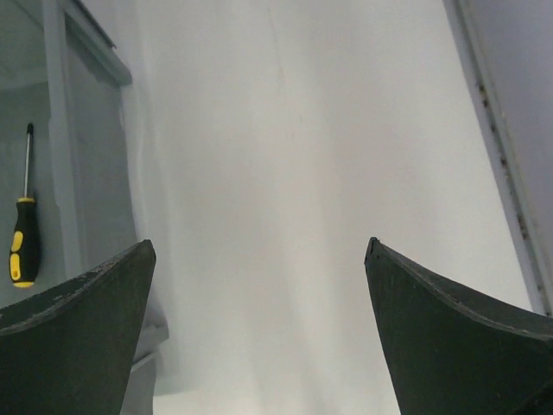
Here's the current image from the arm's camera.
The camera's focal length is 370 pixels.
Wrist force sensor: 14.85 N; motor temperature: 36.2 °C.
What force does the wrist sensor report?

The wrist force sensor reports 14.85 N.

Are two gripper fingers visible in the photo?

Yes, two gripper fingers are visible.

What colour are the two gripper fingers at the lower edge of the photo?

Black or dark grey

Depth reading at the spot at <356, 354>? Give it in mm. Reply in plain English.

414 mm from the camera.

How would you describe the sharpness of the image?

The image is somewhat soft and lacks fine detail.

